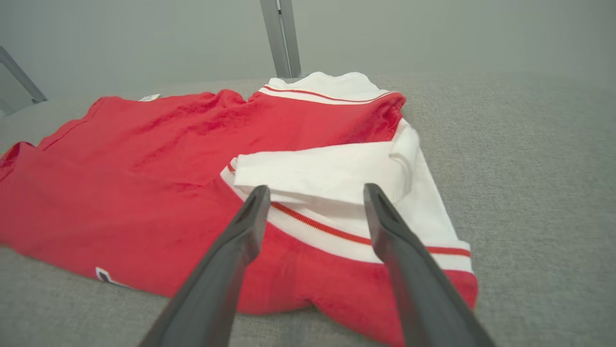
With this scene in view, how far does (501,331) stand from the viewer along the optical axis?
11.1 centimetres

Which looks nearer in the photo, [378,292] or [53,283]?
[378,292]

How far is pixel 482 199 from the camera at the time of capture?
0.161 meters

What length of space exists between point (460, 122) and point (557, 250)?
0.434ft

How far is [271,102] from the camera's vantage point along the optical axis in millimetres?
262

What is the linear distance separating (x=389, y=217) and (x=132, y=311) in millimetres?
157

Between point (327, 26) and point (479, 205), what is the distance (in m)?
0.581

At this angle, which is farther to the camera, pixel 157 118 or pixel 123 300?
pixel 157 118

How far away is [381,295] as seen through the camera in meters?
0.111

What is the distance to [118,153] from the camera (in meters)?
0.239

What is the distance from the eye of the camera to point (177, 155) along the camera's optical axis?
0.730 feet

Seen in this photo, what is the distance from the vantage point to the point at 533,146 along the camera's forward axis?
194 mm

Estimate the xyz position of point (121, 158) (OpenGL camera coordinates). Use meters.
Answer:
(-0.185, 0.014, -0.232)

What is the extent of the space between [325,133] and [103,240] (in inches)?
7.17

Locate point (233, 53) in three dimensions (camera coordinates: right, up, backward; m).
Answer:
(-0.209, 0.335, -0.663)

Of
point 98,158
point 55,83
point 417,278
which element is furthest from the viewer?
point 55,83

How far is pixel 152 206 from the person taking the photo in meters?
0.177

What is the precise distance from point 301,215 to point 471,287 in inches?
3.55

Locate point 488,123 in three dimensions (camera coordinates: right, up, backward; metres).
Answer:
(0.171, 0.046, -0.221)

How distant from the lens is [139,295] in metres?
0.142

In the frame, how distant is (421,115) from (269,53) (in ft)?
1.758

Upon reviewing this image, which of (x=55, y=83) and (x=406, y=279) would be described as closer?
(x=406, y=279)

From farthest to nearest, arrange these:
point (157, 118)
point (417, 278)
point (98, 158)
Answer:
point (157, 118) > point (98, 158) > point (417, 278)
